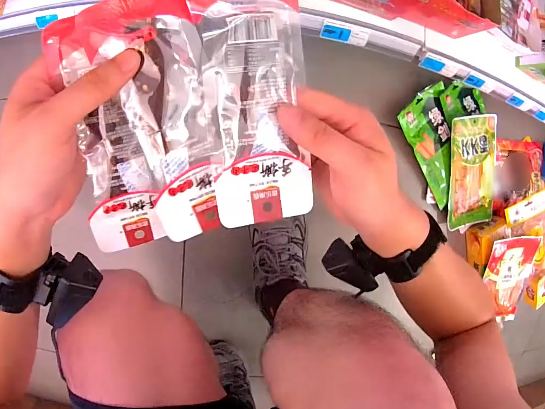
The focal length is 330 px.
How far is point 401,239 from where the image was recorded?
26.5 cm

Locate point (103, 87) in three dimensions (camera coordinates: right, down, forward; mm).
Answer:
(-91, -67, 159)

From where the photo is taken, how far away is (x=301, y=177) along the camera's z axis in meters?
0.237

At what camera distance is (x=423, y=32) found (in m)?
0.494

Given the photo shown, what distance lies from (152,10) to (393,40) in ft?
1.529

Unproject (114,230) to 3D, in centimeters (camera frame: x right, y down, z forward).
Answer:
(-11.9, 1.8, 23.1)

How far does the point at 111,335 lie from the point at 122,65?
0.809ft

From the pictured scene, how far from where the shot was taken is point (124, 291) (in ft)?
1.030

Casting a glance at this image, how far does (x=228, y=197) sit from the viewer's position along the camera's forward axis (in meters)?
0.225

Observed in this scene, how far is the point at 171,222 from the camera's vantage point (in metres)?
0.231

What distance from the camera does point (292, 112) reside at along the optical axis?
206 mm

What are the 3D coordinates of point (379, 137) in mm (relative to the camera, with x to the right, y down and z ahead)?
(75, -47, 219)

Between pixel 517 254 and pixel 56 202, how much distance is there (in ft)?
2.895

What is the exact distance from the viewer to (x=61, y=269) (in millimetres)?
210

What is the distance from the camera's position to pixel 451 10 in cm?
37.9
